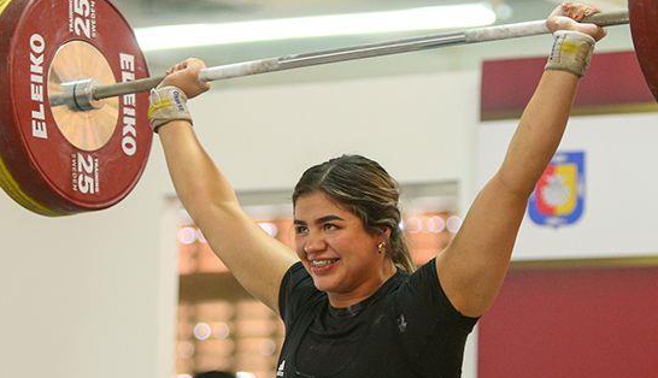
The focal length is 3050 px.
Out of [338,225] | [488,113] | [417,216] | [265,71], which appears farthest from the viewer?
[417,216]

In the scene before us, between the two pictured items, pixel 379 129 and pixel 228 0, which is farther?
pixel 228 0

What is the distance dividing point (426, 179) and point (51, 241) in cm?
154

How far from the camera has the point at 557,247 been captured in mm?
9212

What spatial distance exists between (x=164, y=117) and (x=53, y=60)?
2.14ft

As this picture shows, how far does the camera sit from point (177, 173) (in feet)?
20.7

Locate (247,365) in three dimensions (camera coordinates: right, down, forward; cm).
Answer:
(-42, 91, 1581)

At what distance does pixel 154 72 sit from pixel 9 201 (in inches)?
416

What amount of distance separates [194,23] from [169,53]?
3.59 meters

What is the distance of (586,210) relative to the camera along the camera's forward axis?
916 cm

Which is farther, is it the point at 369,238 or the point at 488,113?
the point at 488,113

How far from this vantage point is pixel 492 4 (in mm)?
16605

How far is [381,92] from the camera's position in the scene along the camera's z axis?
9.90 metres

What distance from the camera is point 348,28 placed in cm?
1522

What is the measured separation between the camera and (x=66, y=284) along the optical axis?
34.5 feet

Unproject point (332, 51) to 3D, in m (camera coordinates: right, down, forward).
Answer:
(0.01, -0.28, 6.11)

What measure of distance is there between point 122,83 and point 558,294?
2710 millimetres

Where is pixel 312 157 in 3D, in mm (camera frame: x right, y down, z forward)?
(-54, -105, 10075)

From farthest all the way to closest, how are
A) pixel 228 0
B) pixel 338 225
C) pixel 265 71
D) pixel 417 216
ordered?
pixel 228 0 → pixel 417 216 → pixel 265 71 → pixel 338 225

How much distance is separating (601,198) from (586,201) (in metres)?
0.05

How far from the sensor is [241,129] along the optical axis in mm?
10283

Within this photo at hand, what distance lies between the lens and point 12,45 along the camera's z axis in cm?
678

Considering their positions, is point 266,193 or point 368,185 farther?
point 266,193
